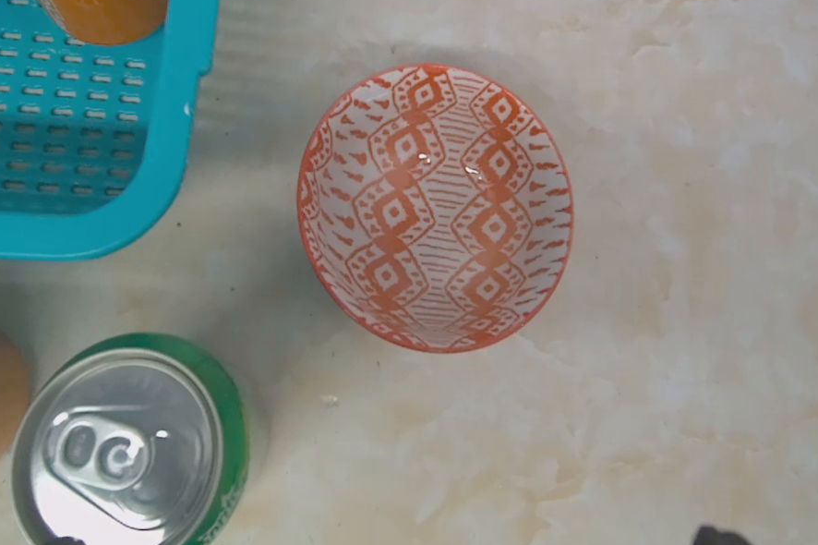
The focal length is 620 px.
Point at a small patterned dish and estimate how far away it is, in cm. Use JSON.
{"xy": [437, 208], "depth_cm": 30.0}
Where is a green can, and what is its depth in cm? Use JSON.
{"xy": [141, 430], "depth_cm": 16.9}
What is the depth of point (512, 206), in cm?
29.2
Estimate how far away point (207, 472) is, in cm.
16.9
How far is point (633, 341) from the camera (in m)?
0.307
